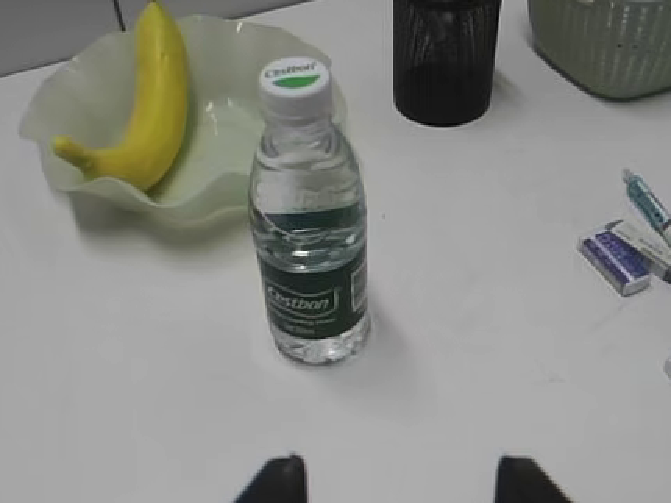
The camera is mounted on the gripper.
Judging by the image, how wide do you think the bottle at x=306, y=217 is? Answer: approx. 2.2 inches
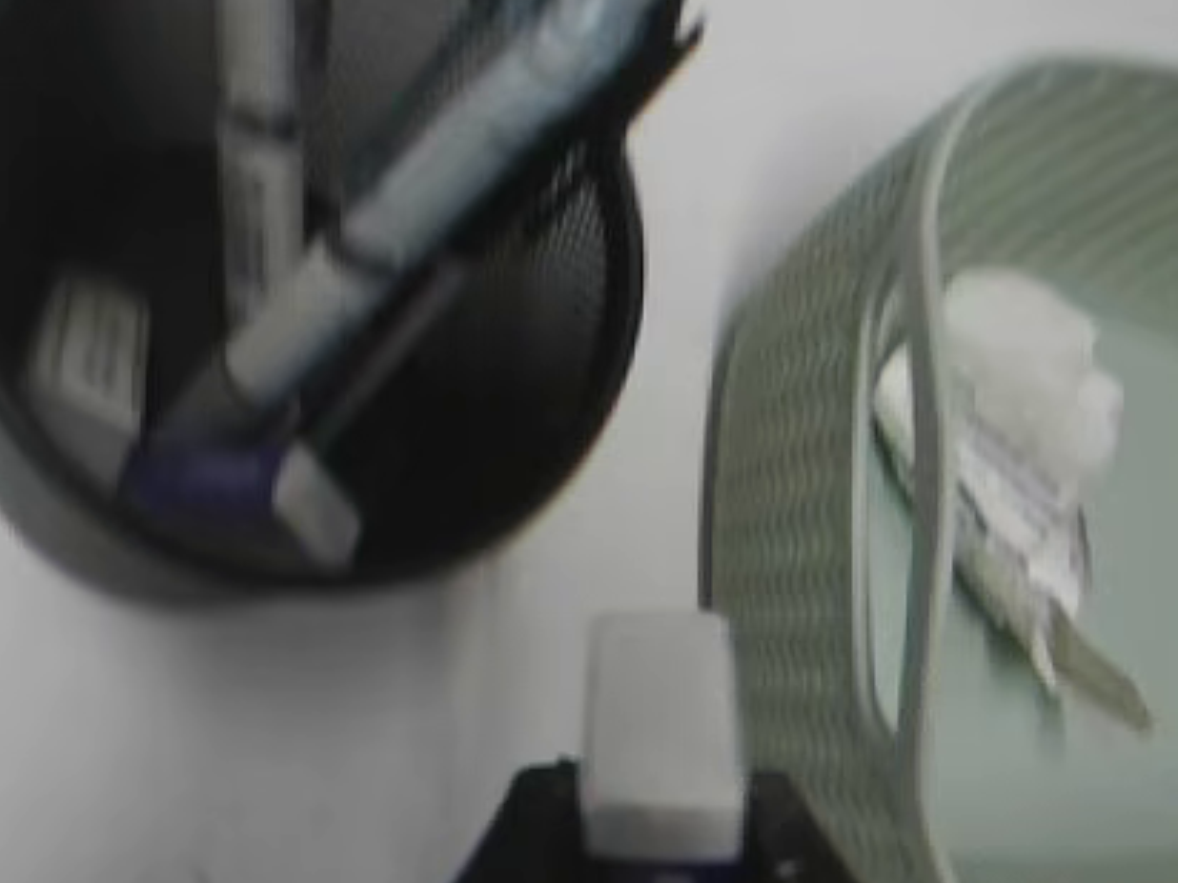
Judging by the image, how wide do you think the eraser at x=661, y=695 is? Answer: approx. 0.5 inches
